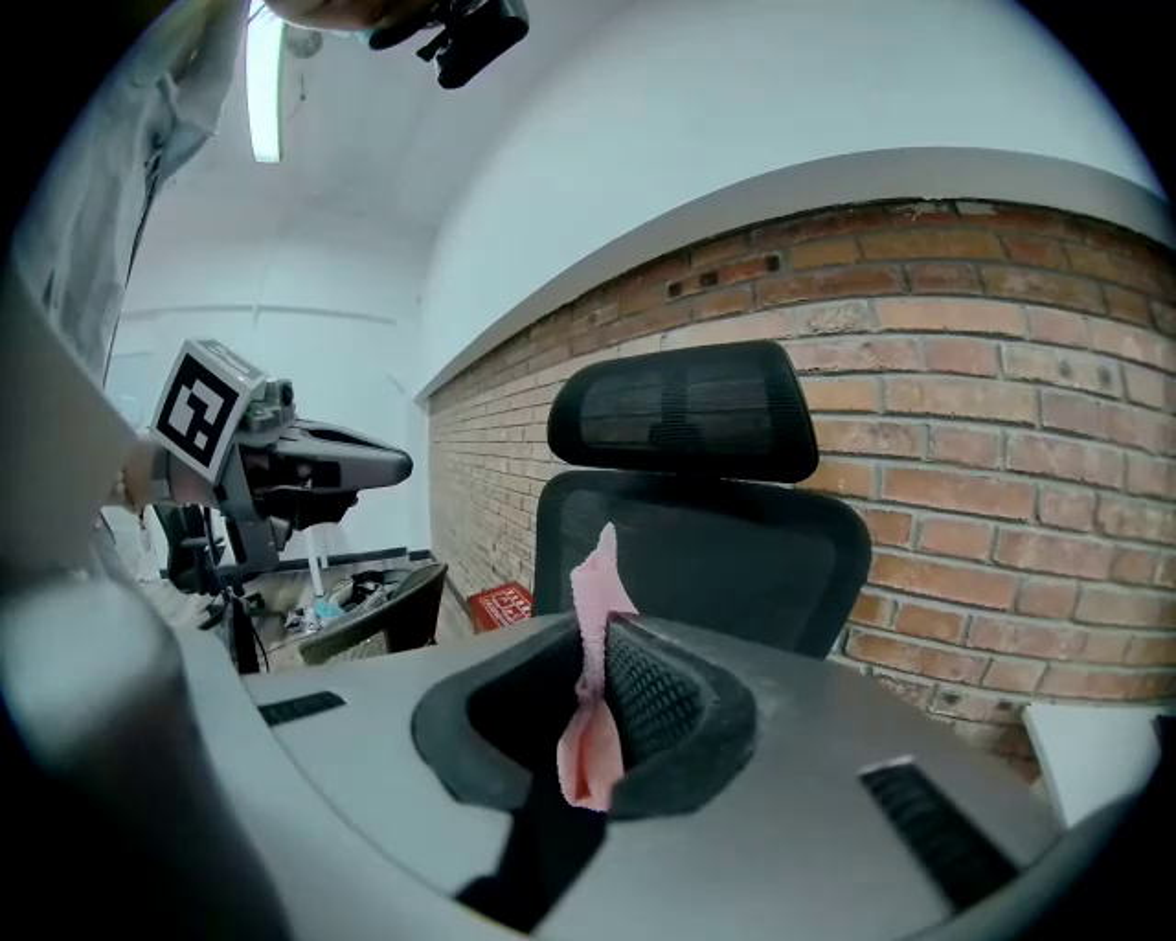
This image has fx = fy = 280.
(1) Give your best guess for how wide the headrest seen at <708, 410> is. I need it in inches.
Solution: 6.8 inches
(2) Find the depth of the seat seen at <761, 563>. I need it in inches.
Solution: 13.5 inches
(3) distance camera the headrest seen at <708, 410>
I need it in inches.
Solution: 13.1 inches
